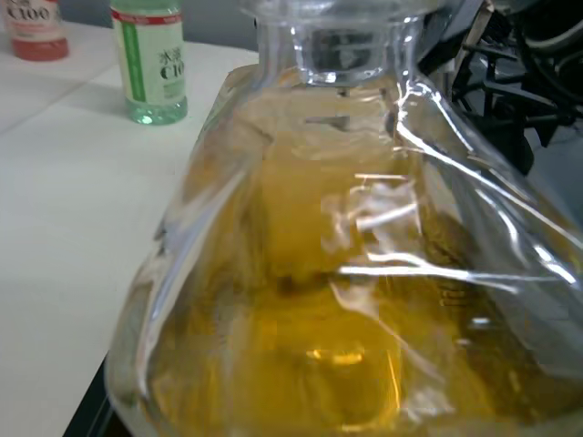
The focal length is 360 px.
### Depth-wise, which is further back, the point at (131, 43) or the point at (110, 98)?
The point at (110, 98) is more distant.

### Depth-wise, which is further back, the point at (21, 360) or the point at (33, 289)?
The point at (33, 289) is more distant.

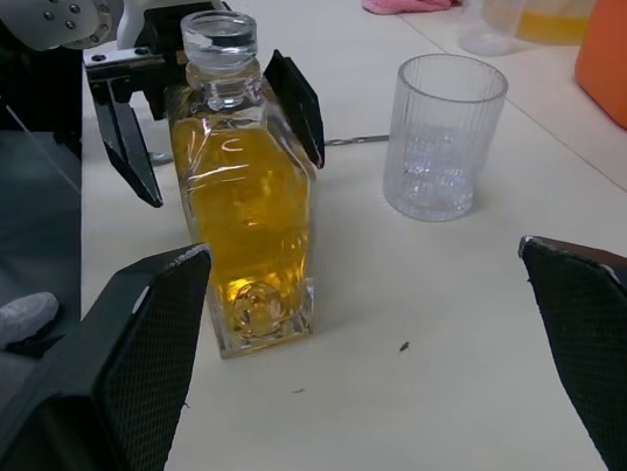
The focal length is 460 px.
### Depth-wise, which is further back, the point at (246, 227) or the point at (189, 289)?
The point at (246, 227) is more distant.

### Depth-wise, which is further back, the point at (256, 360) or the point at (625, 99)?
The point at (625, 99) is more distant.

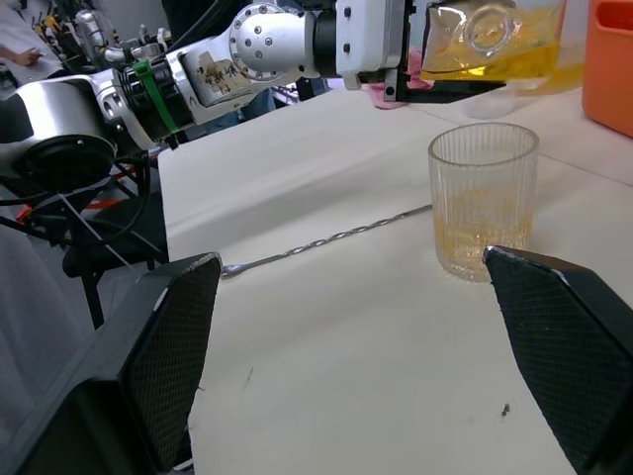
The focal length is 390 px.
### Depth-wise, which is further back, the point at (235, 439) or the point at (13, 182)?
The point at (13, 182) is more distant.

### Depth-wise, which is further back, the point at (165, 66) or the point at (300, 454)?
The point at (165, 66) is more distant.

